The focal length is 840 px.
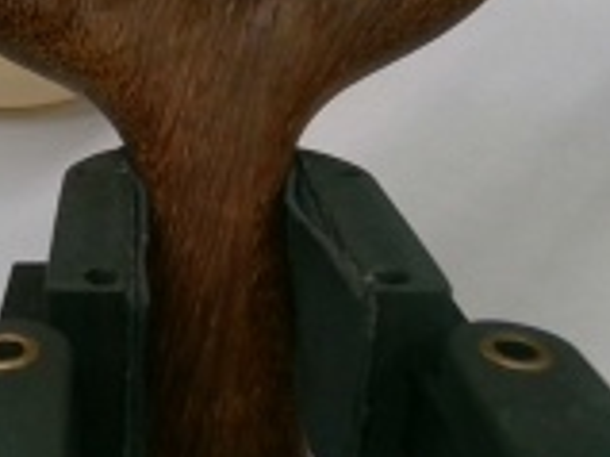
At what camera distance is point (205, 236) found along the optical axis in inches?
3.15

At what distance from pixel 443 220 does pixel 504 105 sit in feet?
0.204

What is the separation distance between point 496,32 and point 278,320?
0.850 feet

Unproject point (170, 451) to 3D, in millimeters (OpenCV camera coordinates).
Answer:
(-13, 21, 80)

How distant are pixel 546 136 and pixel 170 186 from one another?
214 millimetres

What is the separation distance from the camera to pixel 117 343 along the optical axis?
0.068 m

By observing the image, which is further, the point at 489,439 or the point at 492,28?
the point at 492,28

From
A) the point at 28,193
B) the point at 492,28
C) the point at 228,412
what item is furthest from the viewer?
the point at 492,28

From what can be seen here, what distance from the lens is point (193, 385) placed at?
0.262 feet

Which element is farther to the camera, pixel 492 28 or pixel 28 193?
pixel 492 28

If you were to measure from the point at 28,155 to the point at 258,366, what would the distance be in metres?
0.192

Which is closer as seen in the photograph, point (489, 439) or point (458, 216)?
point (489, 439)

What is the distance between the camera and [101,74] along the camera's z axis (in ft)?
0.255

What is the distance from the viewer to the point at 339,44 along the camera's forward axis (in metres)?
0.085

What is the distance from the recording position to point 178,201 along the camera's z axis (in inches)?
3.13

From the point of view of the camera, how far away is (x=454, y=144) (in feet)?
0.885

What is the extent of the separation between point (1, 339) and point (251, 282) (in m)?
0.025

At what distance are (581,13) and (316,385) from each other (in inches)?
11.31

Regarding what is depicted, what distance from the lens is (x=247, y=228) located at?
0.081 metres

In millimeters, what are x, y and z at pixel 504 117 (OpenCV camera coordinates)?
(61, -36, 281)

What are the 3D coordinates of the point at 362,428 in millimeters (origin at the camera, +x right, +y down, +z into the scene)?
(4, 16, 72)

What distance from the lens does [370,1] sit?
3.32 inches

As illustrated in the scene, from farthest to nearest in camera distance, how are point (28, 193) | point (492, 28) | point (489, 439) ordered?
point (492, 28)
point (28, 193)
point (489, 439)
